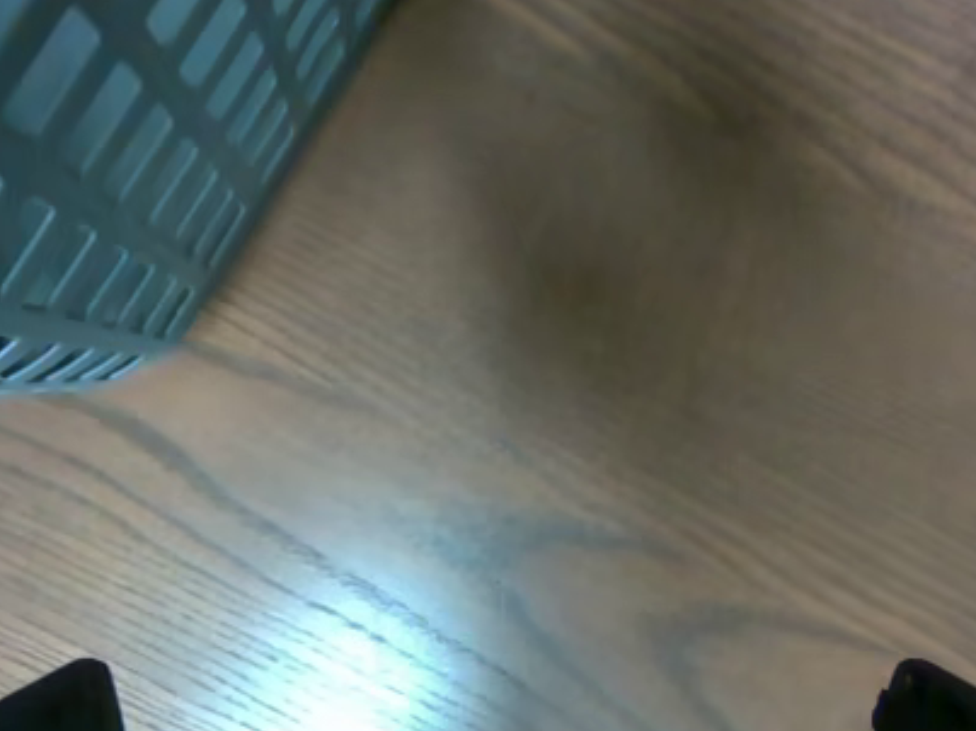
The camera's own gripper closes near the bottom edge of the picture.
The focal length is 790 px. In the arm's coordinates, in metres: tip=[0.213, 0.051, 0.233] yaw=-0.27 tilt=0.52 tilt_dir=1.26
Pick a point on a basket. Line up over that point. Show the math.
Basket: at (6, 153)
Spot straight below the gripper: (475, 544)
Offset right in the image ≈ -0.098 m
Offset up in the image ≈ 0.092 m
Image right, in the arm's axes = (cos(yaw), sin(yaw)) = (cos(-0.27), sin(-0.27)) = (0.964, -0.267)
Image up, in the arm's axes = (-sin(yaw), cos(yaw)) = (0.267, 0.964)
Move = offset right × image right + offset up × image up = -0.098 × (0.964, -0.267) + 0.092 × (0.267, 0.964) = (-0.070, 0.115) m
Target = tip + move = (0.213, 0.051) + (-0.070, 0.115) = (0.143, 0.166) m
Distance to move = √((-0.070)² + 0.115²) = 0.135 m
Lined up to begin with (within 0.02 m)? 0.135 ≥ 0.02, so no
